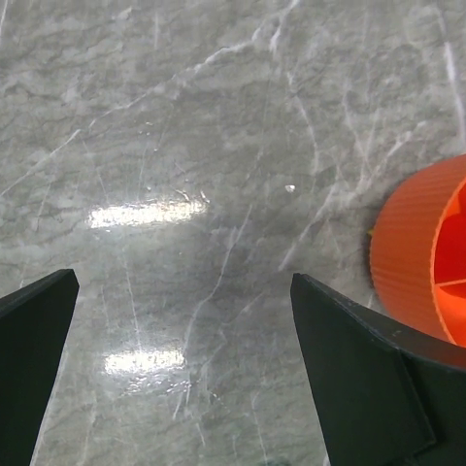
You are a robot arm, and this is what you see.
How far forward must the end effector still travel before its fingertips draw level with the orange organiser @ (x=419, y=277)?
43 mm.
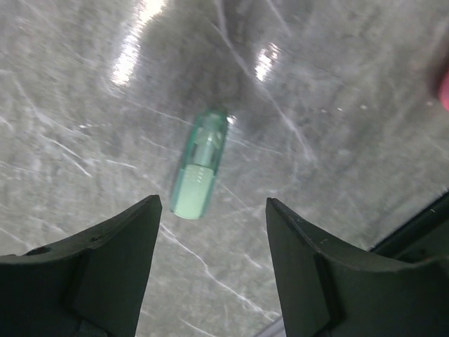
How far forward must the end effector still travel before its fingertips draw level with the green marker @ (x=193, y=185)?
31 mm.
